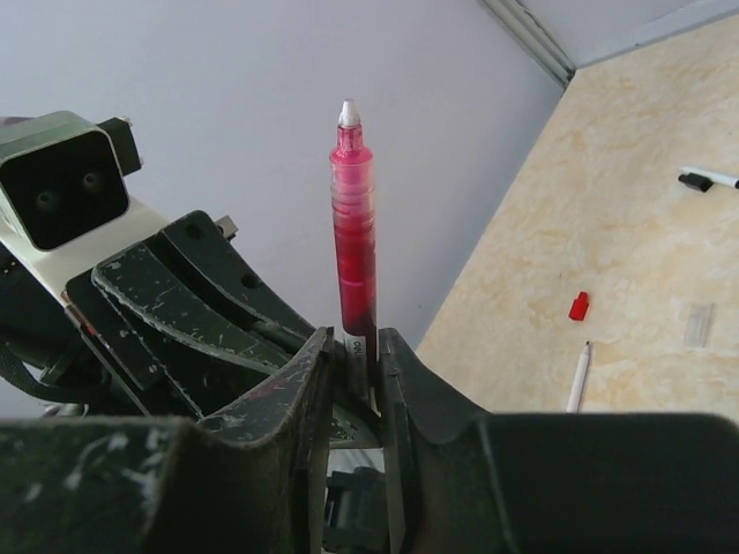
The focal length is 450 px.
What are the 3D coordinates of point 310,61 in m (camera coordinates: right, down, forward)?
(-0.092, -0.339, 0.697)

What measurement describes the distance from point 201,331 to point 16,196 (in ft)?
0.28

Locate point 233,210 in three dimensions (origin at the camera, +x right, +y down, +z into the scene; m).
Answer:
(-0.207, -0.107, 0.691)

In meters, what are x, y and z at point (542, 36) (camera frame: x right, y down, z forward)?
(0.311, -0.439, 0.805)

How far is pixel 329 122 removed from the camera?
0.72 metres

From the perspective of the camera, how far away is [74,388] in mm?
253

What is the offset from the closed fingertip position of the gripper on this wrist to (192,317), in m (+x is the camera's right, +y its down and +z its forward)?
(-0.061, -0.007, 0.015)

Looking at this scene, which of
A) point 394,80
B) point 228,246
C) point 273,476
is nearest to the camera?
point 273,476

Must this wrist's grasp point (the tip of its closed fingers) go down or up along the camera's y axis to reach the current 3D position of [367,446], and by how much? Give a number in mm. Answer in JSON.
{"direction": "down", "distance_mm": 34}

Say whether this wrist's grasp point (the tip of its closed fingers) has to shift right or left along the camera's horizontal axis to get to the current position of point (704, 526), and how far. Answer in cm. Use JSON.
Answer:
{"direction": "right", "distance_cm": 2.6}

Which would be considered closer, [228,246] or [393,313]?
[228,246]

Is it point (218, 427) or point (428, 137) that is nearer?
point (218, 427)

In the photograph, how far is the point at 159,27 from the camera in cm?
62.1

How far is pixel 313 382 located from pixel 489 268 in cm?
63.3

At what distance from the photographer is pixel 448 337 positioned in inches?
27.73

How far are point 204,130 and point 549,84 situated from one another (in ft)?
2.07

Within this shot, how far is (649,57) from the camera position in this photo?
65.0 centimetres

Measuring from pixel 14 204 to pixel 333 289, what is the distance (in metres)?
0.60

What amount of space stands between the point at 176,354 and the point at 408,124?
2.219 ft

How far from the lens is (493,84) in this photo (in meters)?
0.81

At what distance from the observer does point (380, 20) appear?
2.379 ft

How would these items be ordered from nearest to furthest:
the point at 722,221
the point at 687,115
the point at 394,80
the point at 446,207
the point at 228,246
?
the point at 228,246 → the point at 722,221 → the point at 687,115 → the point at 394,80 → the point at 446,207

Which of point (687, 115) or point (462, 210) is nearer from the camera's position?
point (687, 115)

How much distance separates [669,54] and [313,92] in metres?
0.51

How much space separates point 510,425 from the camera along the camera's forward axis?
3.9 centimetres

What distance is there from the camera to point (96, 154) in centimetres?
18.0

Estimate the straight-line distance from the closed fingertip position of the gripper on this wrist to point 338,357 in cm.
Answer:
0.8
